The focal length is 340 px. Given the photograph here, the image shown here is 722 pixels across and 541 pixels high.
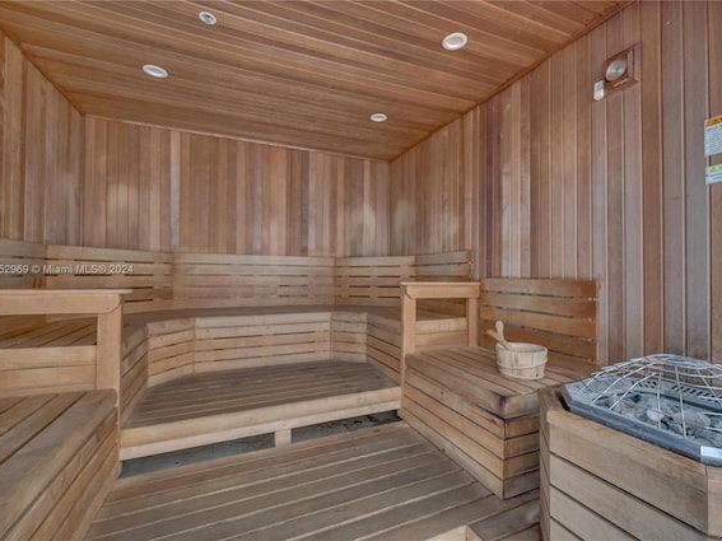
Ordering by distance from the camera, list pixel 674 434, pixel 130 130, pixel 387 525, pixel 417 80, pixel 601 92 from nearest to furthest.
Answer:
pixel 674 434, pixel 387 525, pixel 601 92, pixel 417 80, pixel 130 130

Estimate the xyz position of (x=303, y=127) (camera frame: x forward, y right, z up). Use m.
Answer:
(3.52, -0.57, 1.46)

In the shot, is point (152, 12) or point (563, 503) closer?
point (563, 503)

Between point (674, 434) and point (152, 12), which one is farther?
point (152, 12)

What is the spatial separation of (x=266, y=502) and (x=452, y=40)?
270 cm

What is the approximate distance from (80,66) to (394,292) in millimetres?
3160

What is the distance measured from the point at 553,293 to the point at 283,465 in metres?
1.90

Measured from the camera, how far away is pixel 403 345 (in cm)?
243

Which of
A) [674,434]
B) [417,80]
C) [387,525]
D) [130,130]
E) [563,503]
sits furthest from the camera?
[130,130]

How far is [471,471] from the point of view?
5.57ft

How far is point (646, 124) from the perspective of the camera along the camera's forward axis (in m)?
1.65

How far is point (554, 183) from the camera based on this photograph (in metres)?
2.16

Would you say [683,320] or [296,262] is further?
[296,262]

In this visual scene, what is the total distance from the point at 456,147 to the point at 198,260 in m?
2.87

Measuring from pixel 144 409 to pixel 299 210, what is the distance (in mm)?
2662

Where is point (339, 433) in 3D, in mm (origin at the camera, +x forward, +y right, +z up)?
(2365, -142, -1128)

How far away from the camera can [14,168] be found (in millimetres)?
2415

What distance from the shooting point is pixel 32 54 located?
7.98ft

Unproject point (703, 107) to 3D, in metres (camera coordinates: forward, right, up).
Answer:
(1.42, 1.52, 0.72)

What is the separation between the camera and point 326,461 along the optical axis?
1866 mm

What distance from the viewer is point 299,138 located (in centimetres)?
380

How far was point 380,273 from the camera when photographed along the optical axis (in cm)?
386

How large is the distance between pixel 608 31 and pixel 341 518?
9.27 ft
